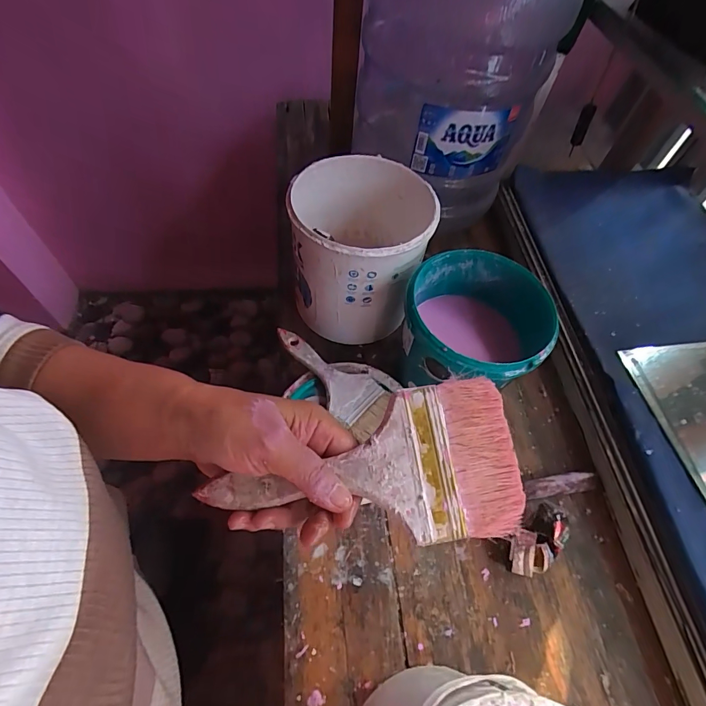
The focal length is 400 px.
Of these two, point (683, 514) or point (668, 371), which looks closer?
point (683, 514)

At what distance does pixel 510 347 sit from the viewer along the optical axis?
48.8cm

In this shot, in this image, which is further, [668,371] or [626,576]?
[668,371]

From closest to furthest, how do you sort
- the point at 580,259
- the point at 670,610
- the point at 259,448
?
1. the point at 259,448
2. the point at 670,610
3. the point at 580,259

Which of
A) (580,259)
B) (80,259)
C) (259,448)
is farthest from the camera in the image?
(80,259)

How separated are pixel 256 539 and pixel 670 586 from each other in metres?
0.91

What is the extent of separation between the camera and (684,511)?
429mm

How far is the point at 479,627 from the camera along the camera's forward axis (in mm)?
417

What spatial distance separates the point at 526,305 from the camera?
1.575 ft

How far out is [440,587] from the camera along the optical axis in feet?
1.41

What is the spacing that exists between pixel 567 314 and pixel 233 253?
39.78 inches

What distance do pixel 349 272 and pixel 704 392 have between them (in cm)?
50.2

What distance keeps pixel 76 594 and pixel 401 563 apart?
0.33m

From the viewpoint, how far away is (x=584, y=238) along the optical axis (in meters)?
0.71

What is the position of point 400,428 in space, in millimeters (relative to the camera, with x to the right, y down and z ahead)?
(31, 49, 259)

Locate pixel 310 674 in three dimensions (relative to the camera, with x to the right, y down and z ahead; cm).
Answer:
(-4.1, 30.8, 38.4)

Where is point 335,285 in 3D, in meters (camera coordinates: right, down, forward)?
(-0.021, -0.082, 0.485)

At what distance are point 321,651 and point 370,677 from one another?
0.171 feet

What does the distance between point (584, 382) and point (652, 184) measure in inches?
20.82

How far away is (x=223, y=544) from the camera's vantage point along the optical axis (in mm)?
1048

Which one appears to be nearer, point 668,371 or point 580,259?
point 668,371

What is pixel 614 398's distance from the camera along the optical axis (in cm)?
50.5

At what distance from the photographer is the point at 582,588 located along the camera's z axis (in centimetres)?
44.2
